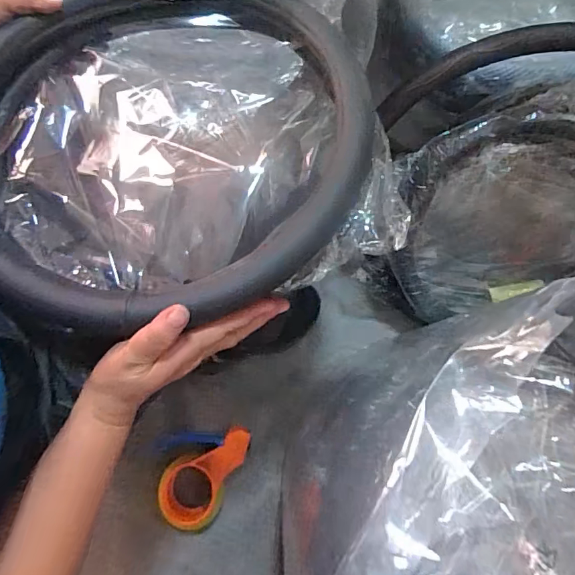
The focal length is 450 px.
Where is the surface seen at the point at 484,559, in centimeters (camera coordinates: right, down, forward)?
(22.7, 30.2, 59.6)

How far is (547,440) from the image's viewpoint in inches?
23.77

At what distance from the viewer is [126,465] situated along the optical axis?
76.7 cm

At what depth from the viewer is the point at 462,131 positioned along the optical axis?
1.916ft

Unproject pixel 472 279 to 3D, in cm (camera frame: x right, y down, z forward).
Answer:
(30.4, -2.4, 75.7)

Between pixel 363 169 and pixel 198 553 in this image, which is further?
pixel 198 553

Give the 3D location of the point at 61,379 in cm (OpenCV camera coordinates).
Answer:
(-18.5, 7.0, 38.0)

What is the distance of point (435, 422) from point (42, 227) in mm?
474

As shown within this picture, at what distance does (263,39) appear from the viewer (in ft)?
1.584

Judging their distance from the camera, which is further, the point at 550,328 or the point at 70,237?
the point at 70,237

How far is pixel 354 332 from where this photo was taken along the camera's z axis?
822mm

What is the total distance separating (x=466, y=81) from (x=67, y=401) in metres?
0.641

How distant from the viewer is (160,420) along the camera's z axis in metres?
0.767

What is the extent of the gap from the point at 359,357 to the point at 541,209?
37.3 centimetres

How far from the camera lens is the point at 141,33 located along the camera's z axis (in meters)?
0.458

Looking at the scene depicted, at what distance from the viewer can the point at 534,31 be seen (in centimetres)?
49.8

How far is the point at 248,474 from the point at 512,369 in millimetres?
456

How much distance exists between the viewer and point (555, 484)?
60.1 cm

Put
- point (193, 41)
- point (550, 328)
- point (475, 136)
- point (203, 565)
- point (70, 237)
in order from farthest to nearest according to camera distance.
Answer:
point (203, 565)
point (475, 136)
point (193, 41)
point (70, 237)
point (550, 328)

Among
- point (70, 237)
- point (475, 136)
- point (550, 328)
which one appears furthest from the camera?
point (475, 136)

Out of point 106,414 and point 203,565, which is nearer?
point 106,414

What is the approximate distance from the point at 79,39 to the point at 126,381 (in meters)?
0.372

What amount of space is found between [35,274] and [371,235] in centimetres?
26.1
